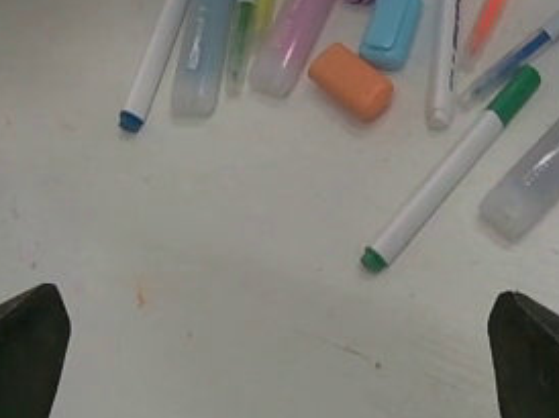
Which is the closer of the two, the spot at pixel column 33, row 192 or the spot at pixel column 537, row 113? spot at pixel column 537, row 113
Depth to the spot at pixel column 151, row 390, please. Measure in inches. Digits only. 14.7
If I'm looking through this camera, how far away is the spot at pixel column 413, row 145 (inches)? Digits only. 15.1
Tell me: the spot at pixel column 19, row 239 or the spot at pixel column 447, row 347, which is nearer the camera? spot at pixel column 447, row 347
